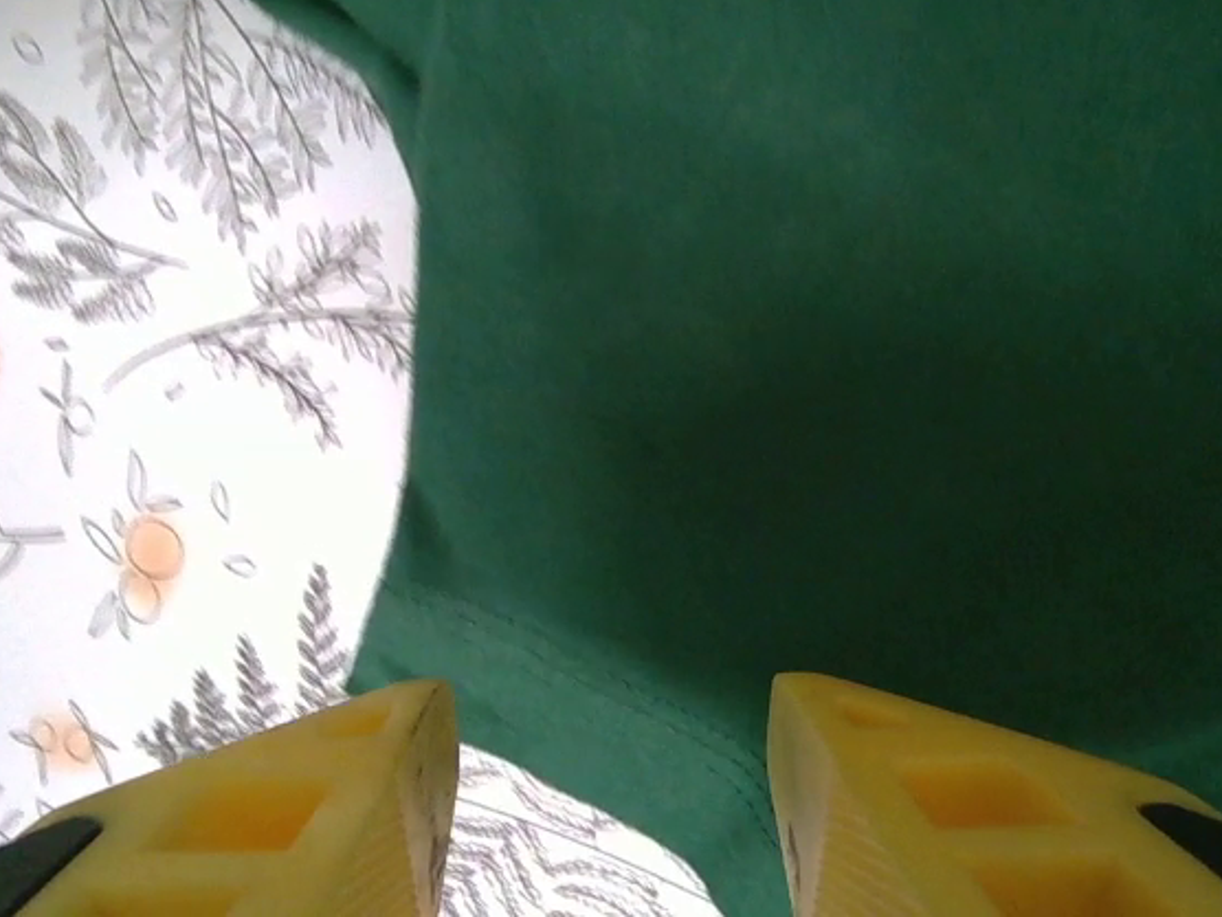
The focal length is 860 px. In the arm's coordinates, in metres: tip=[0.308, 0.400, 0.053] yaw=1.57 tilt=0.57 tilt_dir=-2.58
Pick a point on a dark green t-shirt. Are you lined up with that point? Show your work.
Dark green t-shirt: pixel (856, 346)
Spot straight below the gripper: (668, 657)
Gap right in the image ≈ 0.026 m
Gap up in the image ≈ 0.040 m
Image right, in the arm's axes = (cos(yaw), sin(yaw)) = (cos(1.57), sin(1.57)) = (0.001, 1.000)
Image up, in the arm's axes = (-sin(yaw), cos(yaw)) = (-1.000, 0.001)
Move = gap right * image right + gap up * image up = 0.026 * (0.001, 1.000) + 0.040 * (-1.000, 0.001) = (-0.040, 0.026) m
New position = tip + move = (0.308, 0.400) + (-0.040, 0.026) = (0.268, 0.426) m
Distance to move = sqrt((-0.040)^2 + 0.026^2) = 0.048 m
Lined up (within 0.02 m)? 0.048 >= 0.02, so no
